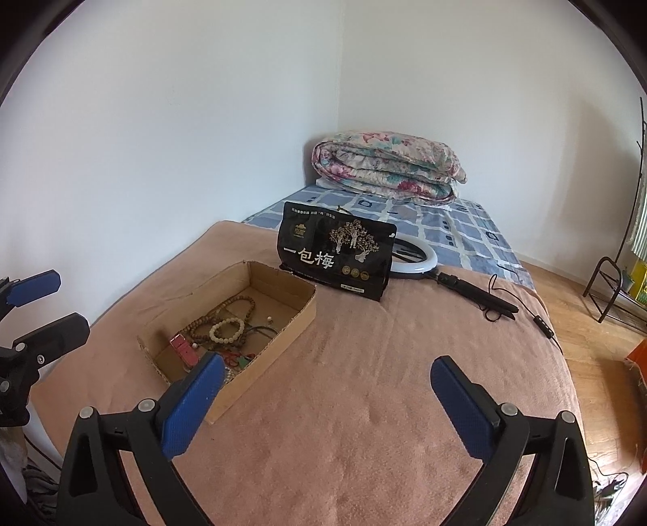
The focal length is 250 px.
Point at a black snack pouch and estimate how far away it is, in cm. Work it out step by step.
Pixel: (335, 249)
Edge pixels: (326, 284), (343, 212)
Span in pixels = sqrt((343 - 326)^2 + (284 - 212)^2) = 74 px
Real span ≈ 14.6 cm
Distance from the camera = focal length * real span / span in pixels = 250 * 14.6 / 74 = 49.3 cm
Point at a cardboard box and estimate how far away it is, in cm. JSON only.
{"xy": [284, 296], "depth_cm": 44.6}
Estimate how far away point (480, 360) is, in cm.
35.6
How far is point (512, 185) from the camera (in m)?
1.209
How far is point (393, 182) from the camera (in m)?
1.088
